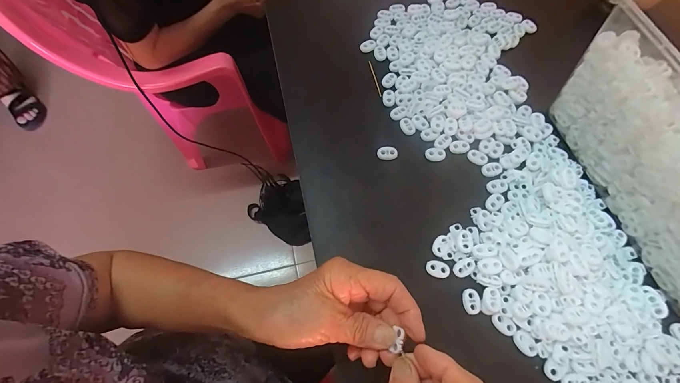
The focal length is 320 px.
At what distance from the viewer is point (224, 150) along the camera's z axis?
44.82 inches

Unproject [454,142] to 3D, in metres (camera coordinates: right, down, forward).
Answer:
(0.130, -0.056, 0.364)

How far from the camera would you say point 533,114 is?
1.215 feet

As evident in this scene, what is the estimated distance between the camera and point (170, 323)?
293 millimetres

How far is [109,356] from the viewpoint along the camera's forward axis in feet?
0.847

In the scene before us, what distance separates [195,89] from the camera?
0.864 meters

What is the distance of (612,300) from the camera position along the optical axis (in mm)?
284

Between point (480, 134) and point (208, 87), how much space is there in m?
0.741

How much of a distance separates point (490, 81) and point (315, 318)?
0.347 meters

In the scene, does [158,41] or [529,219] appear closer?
[529,219]

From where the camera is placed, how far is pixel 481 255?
1.005 ft

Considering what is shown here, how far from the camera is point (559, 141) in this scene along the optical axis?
0.371 m

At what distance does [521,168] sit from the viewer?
1.150 feet

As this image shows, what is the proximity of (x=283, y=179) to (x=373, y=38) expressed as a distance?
2.484ft

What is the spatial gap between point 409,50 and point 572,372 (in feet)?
1.250

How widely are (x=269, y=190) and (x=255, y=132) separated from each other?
217 mm

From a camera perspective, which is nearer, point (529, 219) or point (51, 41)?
point (529, 219)

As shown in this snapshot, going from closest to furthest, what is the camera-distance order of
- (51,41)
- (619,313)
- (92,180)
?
(619,313) < (51,41) < (92,180)

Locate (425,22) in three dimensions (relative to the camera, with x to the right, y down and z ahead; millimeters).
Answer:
(116, -231, 436)

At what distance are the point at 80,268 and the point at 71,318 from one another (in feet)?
0.140

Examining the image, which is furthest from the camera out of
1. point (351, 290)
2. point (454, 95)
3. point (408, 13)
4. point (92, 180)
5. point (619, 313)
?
point (92, 180)

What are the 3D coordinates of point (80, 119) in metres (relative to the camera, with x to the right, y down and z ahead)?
(-1.314, -0.365, 1.610)

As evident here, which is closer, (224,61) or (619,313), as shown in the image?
(619,313)
